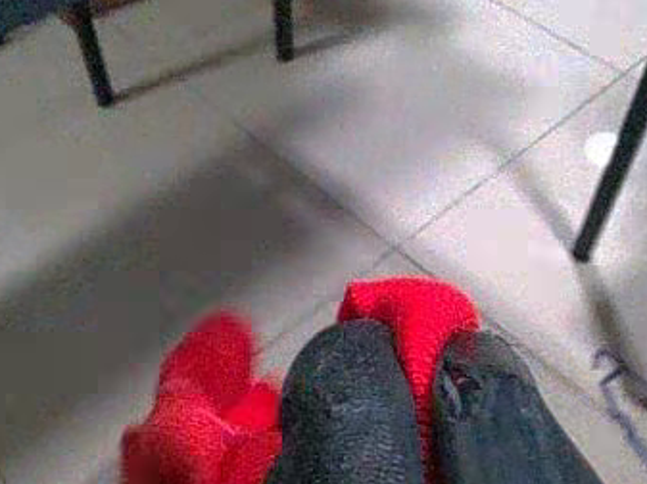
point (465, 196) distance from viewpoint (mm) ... 1021
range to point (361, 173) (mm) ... 1039
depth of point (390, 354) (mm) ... 82
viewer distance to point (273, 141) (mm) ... 1070
